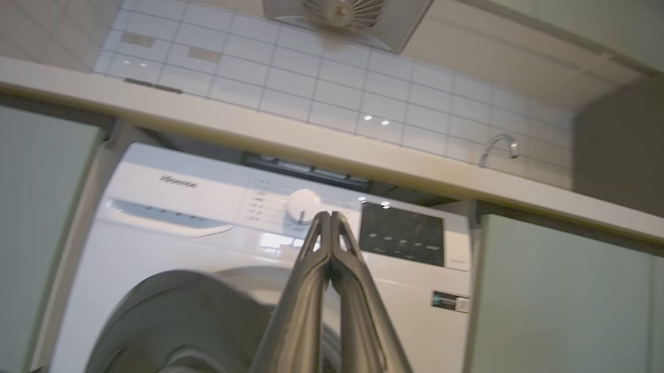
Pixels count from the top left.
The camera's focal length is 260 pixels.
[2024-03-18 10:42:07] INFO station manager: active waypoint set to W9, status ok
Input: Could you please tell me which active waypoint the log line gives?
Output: The waypoint is W9.
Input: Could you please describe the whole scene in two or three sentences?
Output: A white front-loading washing machine sits beneath a pale countertop, with light green cabinet panels on either side. Behind the counter is a wall of white tiles with a curved metal tap near the right and a fan at the top. A metallic two-fingered gripper reaches up from the bottom of the view, which is tilted.
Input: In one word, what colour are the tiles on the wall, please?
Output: White
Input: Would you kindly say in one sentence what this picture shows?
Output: The picture shows a gripper in front of a white washing machine built in under a countertop, with a tiled wall behind it.
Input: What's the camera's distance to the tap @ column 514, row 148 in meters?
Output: about 0.908 m
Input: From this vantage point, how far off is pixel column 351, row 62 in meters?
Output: about 0.910 m
